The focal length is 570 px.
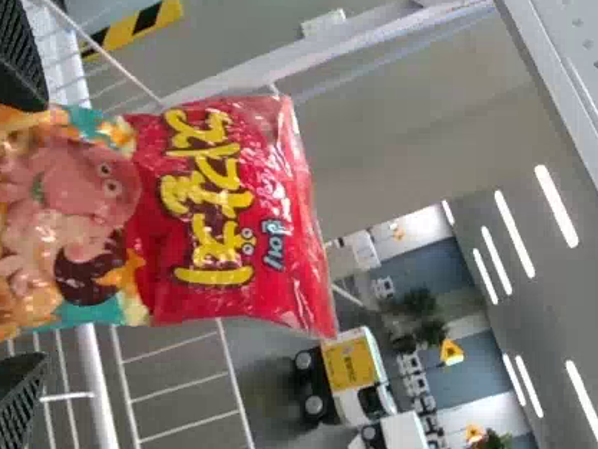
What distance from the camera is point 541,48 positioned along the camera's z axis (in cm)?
36.2

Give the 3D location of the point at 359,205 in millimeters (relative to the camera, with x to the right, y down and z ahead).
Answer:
(193, -60, 1861)

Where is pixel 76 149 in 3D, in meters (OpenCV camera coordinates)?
(-0.123, -0.041, 0.304)

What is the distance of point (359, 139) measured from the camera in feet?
4.770

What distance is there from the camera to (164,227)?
0.310 metres

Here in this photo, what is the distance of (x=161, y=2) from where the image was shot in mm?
1702

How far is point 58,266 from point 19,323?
35 millimetres

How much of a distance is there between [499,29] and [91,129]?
1330 mm

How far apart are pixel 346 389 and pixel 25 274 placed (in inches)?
175.79

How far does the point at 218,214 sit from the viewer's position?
316mm

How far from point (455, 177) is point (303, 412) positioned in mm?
3414

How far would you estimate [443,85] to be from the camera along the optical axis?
4.690 feet

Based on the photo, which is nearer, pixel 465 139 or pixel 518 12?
pixel 518 12

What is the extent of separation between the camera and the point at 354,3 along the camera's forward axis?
1540mm

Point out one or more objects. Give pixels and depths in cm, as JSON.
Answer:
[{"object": "bag", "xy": [134, 217], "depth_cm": 31.3}]

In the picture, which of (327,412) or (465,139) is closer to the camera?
(465,139)

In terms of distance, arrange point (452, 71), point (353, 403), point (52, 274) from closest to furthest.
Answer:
1. point (52, 274)
2. point (452, 71)
3. point (353, 403)

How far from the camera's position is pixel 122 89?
5.431 ft
